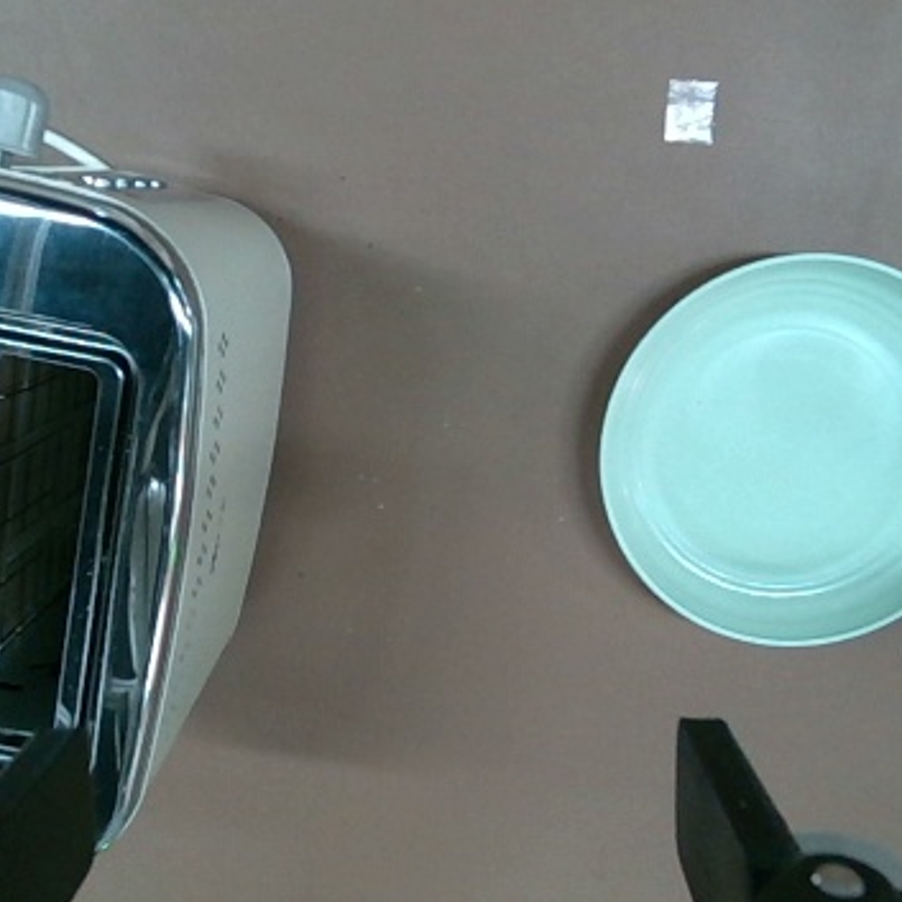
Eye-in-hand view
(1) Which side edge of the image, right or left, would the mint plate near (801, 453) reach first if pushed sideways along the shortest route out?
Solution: Right.
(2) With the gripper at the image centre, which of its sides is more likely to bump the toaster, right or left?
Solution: Left.
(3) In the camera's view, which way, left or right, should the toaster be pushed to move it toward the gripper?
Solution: Right.
